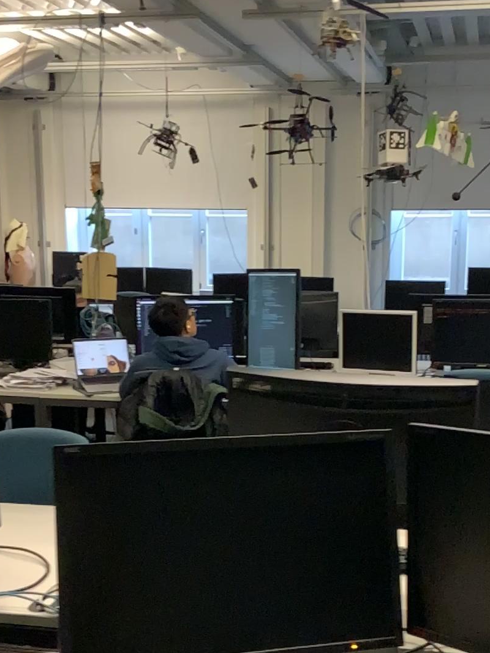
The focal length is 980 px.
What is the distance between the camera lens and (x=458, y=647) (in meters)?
1.55

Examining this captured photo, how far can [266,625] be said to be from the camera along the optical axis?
1.53m

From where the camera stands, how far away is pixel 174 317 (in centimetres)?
480

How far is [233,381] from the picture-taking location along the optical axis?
2215mm

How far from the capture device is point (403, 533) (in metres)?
1.62

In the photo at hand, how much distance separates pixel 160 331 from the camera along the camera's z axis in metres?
4.80

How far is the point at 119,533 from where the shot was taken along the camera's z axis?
150cm

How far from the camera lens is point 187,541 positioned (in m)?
1.53

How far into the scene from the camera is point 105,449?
152 centimetres
